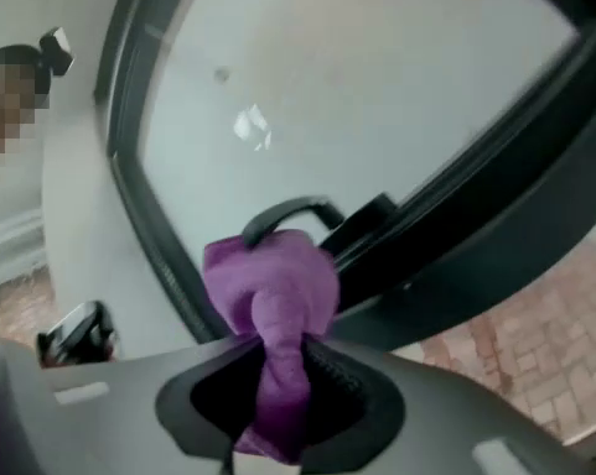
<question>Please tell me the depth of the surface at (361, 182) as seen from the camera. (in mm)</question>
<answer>234 mm</answer>
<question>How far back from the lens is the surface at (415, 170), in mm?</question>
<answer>197 mm</answer>
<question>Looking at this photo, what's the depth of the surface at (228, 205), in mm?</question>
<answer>360 mm</answer>
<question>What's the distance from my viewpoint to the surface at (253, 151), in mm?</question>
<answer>297 mm</answer>
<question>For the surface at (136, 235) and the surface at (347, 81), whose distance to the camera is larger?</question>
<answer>The surface at (136, 235)</answer>
